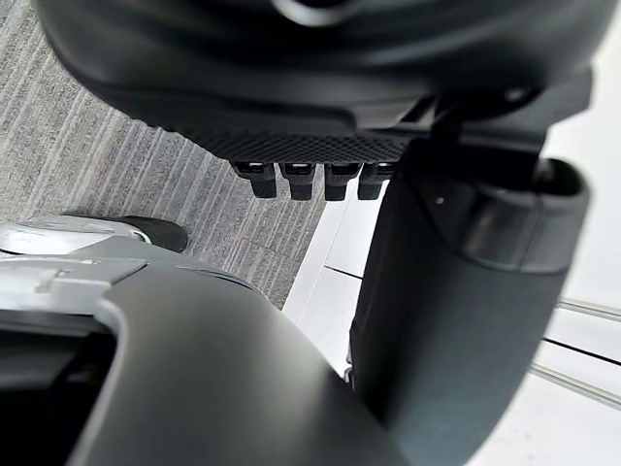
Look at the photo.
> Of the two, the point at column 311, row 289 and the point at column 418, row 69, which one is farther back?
The point at column 311, row 289
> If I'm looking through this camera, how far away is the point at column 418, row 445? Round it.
6cm
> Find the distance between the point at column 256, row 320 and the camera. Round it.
7cm
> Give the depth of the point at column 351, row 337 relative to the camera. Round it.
6cm
